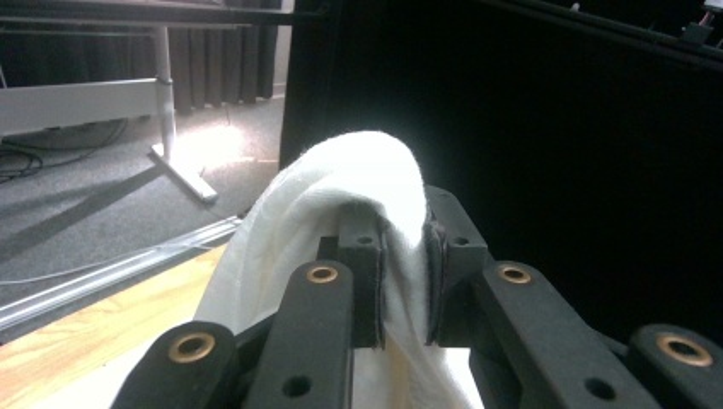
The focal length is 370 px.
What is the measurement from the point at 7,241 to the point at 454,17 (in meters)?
1.543

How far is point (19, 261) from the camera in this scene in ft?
3.716

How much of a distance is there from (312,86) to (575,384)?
1427mm

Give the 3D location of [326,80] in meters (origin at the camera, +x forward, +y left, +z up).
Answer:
(1.364, 0.130, 0.459)

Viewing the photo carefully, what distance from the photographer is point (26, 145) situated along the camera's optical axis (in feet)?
5.203

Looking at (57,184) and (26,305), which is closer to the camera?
(26,305)

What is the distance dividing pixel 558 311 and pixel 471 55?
1.081m

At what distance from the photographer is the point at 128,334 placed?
40.4 cm

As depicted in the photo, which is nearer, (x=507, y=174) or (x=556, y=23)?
(x=556, y=23)

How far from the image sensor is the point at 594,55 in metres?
0.832

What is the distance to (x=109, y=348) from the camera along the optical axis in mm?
387

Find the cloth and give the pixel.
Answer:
(360,164)

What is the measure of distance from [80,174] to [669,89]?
1.948m

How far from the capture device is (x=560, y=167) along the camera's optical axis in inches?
36.10

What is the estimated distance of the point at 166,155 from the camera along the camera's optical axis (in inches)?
65.63

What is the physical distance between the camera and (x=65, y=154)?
5.238 feet

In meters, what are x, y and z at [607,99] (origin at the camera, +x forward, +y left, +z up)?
(0.828, -0.555, 0.238)
